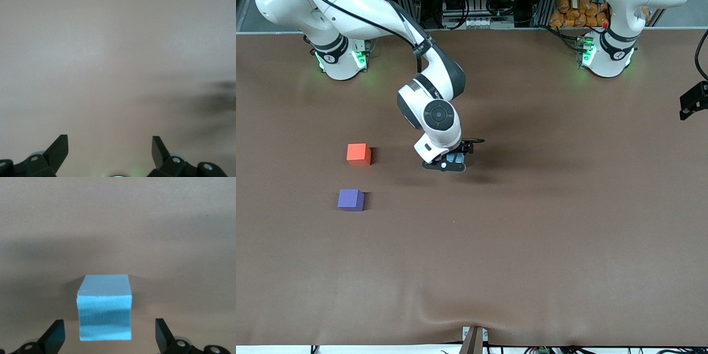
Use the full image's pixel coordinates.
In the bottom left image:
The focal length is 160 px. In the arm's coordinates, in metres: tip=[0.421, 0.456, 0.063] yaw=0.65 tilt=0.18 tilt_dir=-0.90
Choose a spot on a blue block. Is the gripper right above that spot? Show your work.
Blue block: pixel (105, 306)
Going straight down, the gripper lands at: (110, 321)
Offset right in the image ≈ -0.003 m
Offset up in the image ≈ 0.024 m
Image right, in the arm's axes = (cos(yaw), sin(yaw)) = (cos(0.65), sin(0.65)) = (0.796, 0.605)
Image up, in the arm's axes = (-sin(yaw), cos(yaw)) = (-0.605, 0.796)
Move = offset right × image right + offset up × image up = -0.003 × (0.796, 0.605) + 0.024 × (-0.605, 0.796) = (-0.017, 0.017) m
New position = tip + move = (0.421, 0.456) + (-0.017, 0.017) = (0.404, 0.473) m
Distance to move = √((-0.017)² + 0.017²) = 0.024 m
Lined up (within 0.02 m)? 0.024 ≥ 0.02, so no
